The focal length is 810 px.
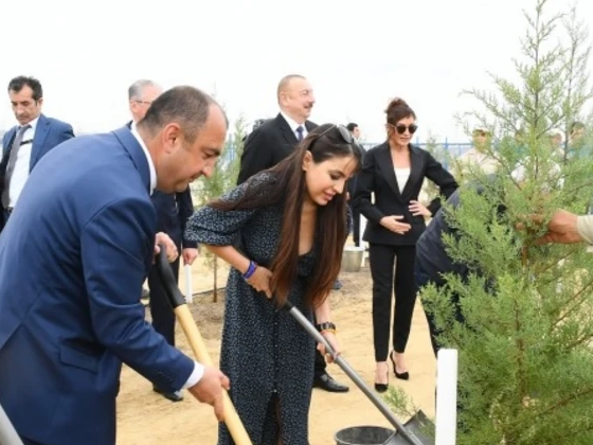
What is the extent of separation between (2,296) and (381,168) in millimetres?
4364

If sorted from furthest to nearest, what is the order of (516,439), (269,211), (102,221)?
(269,211) > (516,439) > (102,221)

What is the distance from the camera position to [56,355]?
9.33ft

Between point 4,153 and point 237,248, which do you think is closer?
point 237,248

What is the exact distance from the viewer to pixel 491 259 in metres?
3.45

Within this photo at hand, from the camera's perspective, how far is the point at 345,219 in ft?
13.4

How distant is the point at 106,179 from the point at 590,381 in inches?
80.4

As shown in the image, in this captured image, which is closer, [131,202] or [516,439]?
[131,202]

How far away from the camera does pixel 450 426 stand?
10.2 ft

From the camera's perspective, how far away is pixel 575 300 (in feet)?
11.3

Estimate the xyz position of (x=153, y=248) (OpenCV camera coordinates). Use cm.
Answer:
(-52, 9, 290)

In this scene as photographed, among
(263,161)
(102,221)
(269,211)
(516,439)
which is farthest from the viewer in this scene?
(263,161)

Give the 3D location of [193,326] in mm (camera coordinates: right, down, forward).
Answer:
(-465, 471, 3612)

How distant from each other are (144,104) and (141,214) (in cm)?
382

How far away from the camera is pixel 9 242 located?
2.95 meters

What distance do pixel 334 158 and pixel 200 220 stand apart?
730 mm

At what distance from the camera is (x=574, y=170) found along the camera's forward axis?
11.2 feet

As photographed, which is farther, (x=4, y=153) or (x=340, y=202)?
(x=4, y=153)

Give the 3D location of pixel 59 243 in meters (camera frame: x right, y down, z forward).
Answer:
(-0.82, 0.07, 2.80)

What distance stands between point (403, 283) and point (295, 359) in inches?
118

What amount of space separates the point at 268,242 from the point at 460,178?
96 cm

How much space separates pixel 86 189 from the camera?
9.08 ft

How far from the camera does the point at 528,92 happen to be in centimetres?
351
